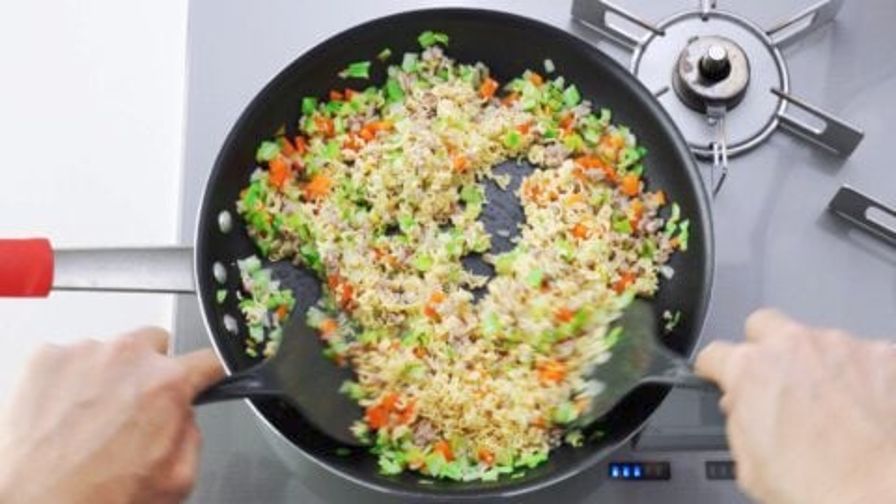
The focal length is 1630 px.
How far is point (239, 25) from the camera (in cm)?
110.9
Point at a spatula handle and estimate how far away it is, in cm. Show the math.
Location: (239, 387)
Endpoints: (193, 400), (271, 381)
Apparent size = √((271 - 193)² + (400 - 381)²) = 80 px
Real size ≈ 4.5 cm
Depth = focal length · real size / apparent size = 1630 · 4.5 / 80 = 91.7 cm
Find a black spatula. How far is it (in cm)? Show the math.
Location: (295, 383)
Endpoints: (215, 383), (359, 407)
Apparent size = √((359 - 215)² + (407 - 383)²) = 146 px
Real size ≈ 8.4 cm
Depth = focal length · real size / apparent size = 1630 · 8.4 / 146 = 93.8 cm
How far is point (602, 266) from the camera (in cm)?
100.2
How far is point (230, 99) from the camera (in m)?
1.095
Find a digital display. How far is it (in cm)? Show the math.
Location: (639, 471)
Endpoints: (609, 471), (671, 471)
Apparent size = 671 - 609 = 62 px
Real size ≈ 3.8 cm
Depth = focal length · real size / apparent size = 1630 · 3.8 / 62 = 99.9 cm
